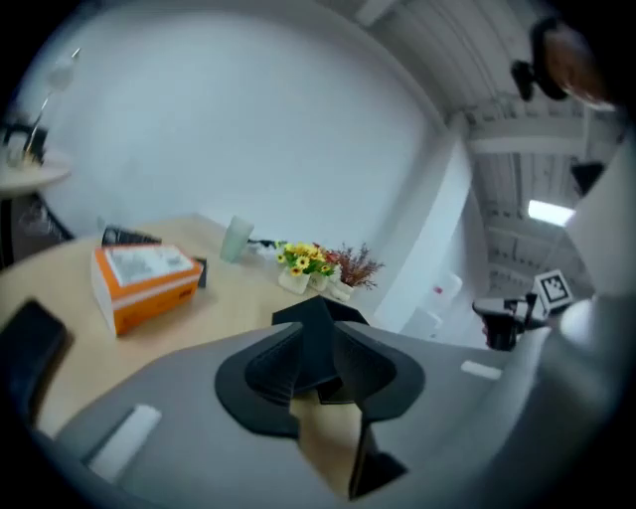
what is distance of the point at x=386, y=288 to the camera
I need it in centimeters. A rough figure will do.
104 centimeters
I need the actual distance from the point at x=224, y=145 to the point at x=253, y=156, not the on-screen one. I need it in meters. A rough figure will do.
0.18 meters
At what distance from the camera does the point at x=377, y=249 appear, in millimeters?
1182 millimeters
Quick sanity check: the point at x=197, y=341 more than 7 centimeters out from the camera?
yes
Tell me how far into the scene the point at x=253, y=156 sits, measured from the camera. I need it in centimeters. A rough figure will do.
70 centimeters
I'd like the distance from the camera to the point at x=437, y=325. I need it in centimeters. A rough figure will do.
115 centimeters
